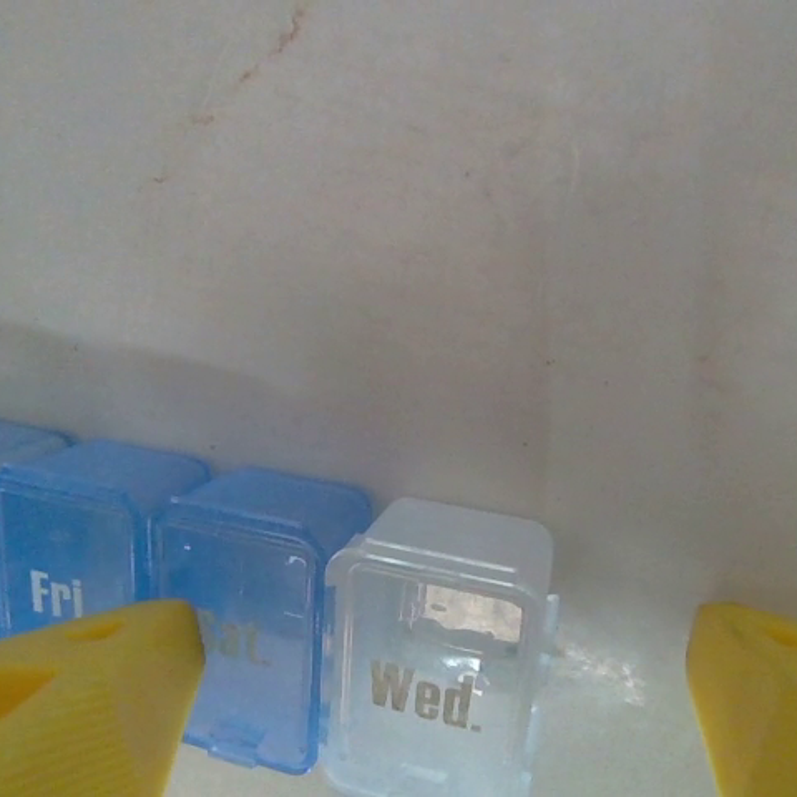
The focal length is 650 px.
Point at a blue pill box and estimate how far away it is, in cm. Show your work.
Location: (243, 547)
Edge pixels: (209, 750), (273, 472)
Size in the image = sqrt((273 - 209)**2 + (750 - 472)**2) = 285 px
Real size ~ 4.3 cm
Distance from the camera = focal length * real size / size in the image = 650 * 4.3 / 285 = 9.8 cm
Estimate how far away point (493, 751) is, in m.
0.089
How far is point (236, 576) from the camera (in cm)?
9.2
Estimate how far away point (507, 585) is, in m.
0.083
